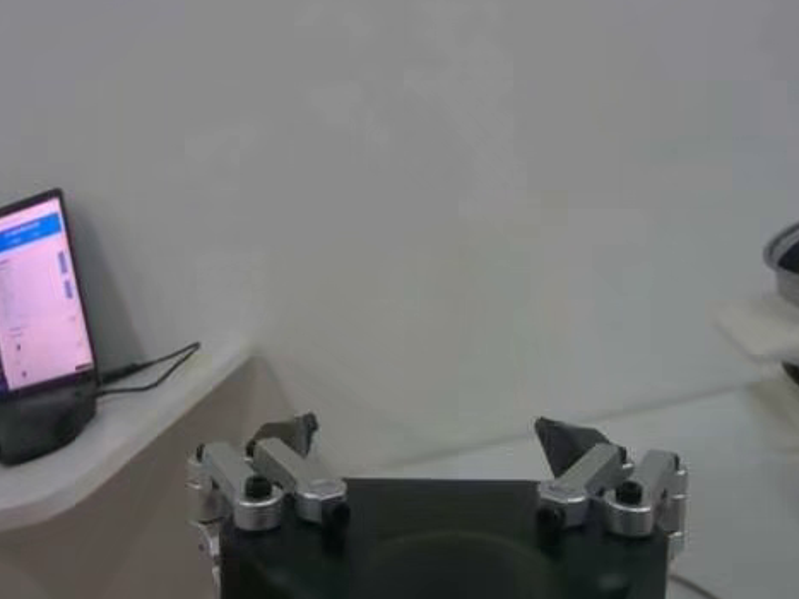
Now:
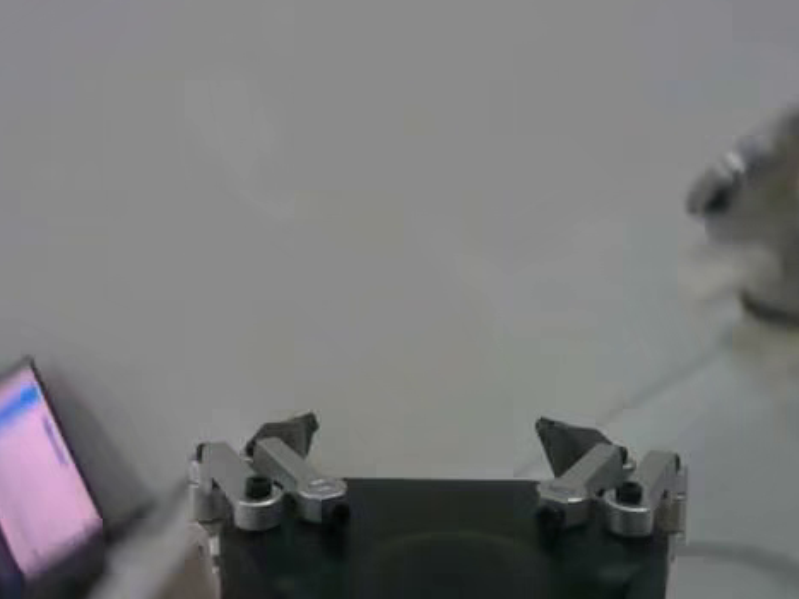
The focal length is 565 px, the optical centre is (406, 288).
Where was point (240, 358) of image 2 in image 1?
[264, 252]
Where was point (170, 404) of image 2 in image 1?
[184, 275]
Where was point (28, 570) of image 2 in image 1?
[15, 386]
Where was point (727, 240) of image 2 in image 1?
[798, 303]
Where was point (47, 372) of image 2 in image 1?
[73, 208]
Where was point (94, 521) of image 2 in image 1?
[87, 360]
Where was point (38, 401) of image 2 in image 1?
[59, 232]
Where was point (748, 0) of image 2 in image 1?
out of view
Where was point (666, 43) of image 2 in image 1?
[792, 70]
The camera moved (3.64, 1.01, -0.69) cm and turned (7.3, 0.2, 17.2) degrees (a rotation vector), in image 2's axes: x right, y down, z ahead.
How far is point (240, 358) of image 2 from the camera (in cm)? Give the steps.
Same point in image 1: (264, 252)
Lens distortion: small
Without the rotation = (264, 252) rotated by (-7.3, -0.2, -17.2) degrees = (268, 367)
Parallax in x = 268 - 240 = 28 px
Pixels from centre = 268 - 406 = -138 px
Depth = (focal length * move right - pixels from centre * move ahead) / parallax = (565 * 3.64 - (-138) * (-0.69)) / 28 = (2056.6 - 95.22) / 28 = 1961.38 / 28 = 70.0 cm
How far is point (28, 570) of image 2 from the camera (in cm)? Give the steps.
Same point in image 1: (15, 386)
Lens distortion: small
Without the rotation = (15, 386) rotated by (-7.3, -0.2, -17.2) degrees = (54, 580)
Parallax in x = 54 - 28 = 26 px
Pixels from centre = 54 - 406 = -352 px
Depth = (focal length * move right - pixels from centre * move ahead) / parallax = (565 * 3.64 - (-352) * (-0.69)) / 26 = (2056.6 - 242.88) / 26 = 1813.72 / 26 = 69.8 cm
